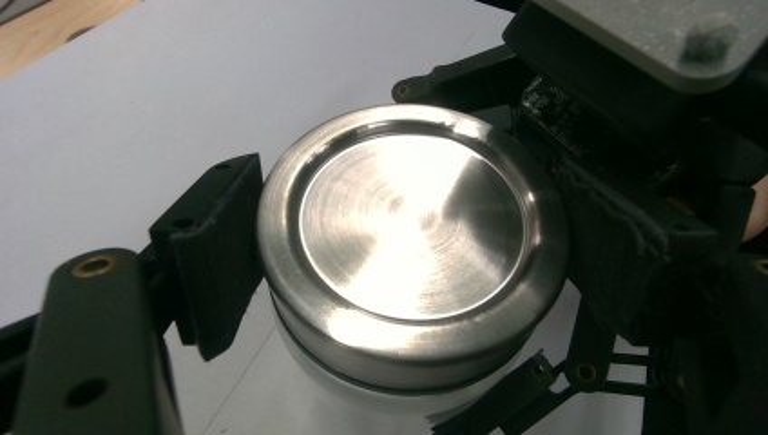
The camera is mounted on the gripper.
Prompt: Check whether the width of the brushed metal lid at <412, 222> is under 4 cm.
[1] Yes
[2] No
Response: 2

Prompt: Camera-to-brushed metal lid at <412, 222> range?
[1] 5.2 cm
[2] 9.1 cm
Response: 2

